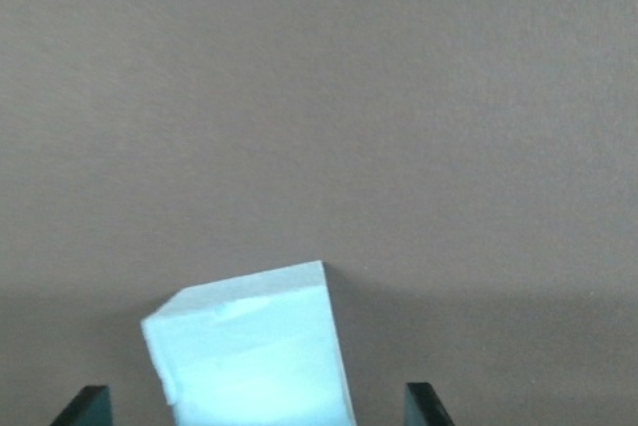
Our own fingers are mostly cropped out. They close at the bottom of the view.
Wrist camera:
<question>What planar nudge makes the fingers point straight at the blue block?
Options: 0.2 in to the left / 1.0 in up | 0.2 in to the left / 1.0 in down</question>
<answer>0.2 in to the left / 1.0 in up</answer>
